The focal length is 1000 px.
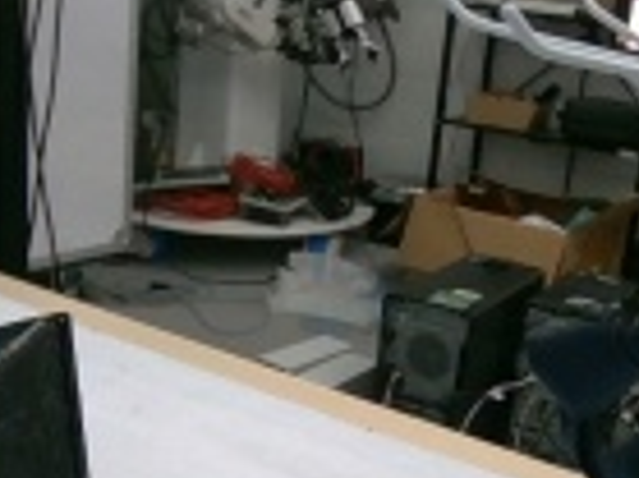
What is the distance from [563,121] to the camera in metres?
3.073

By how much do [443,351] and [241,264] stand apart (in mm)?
1452

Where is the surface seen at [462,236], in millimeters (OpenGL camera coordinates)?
(396, 4, -2749)

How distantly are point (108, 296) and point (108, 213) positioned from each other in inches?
8.60

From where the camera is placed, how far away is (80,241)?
265.6cm

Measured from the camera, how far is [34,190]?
163.4cm

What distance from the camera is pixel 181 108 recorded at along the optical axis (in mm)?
3336

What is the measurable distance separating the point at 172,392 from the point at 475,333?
3.990 ft

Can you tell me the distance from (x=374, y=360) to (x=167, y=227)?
119.3 cm

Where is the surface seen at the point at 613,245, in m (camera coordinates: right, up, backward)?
(0.803, -0.020, -2.680)

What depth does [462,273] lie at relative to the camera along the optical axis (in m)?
1.902

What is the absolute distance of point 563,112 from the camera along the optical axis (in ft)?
10.087

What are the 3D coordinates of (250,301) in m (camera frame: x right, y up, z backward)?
(-0.185, -0.175, -2.775)

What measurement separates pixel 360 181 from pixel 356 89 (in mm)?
342

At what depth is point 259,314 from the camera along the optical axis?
8.763 feet

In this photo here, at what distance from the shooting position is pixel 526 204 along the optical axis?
112.91 inches

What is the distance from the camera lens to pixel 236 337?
2.479 metres
